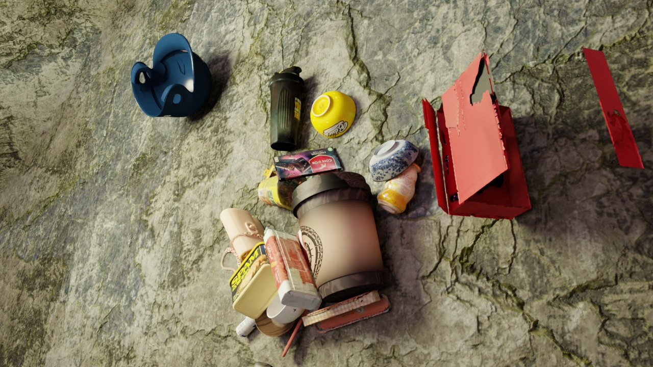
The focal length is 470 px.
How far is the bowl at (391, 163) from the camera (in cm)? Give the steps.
Edge pixels: (372, 180), (417, 147)
Actual size: about 11.4 cm
Size in pixels = sqrt((417 - 372)^2 + (180 - 147)^2) = 56 px
Distance from the camera = focal length * actual size / size in pixels = 470 * 11.4 / 56 = 95.7 cm
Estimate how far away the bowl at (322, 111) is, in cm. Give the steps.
Edge pixels: (318, 97), (337, 135)
Actual size: about 10.6 cm
Size in pixels = sqrt((337 - 318)^2 + (135 - 97)^2) = 42 px
Distance from the camera = focal length * actual size / size in pixels = 470 * 10.6 / 42 = 118.6 cm
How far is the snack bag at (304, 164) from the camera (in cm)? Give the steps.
Edge pixels: (275, 169), (339, 158)
Actual size: about 15.2 cm
Size in pixels = sqrt((339 - 275)^2 + (169 - 158)^2) = 65 px
Distance from the camera = focal length * actual size / size in pixels = 470 * 15.2 / 65 = 109.9 cm
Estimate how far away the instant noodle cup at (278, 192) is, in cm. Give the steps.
Edge pixels: (261, 181), (304, 181)
Actual size: about 10.8 cm
Size in pixels = 304 - 261 = 43 px
Distance from the camera = focal length * actual size / size in pixels = 470 * 10.8 / 43 = 118.0 cm
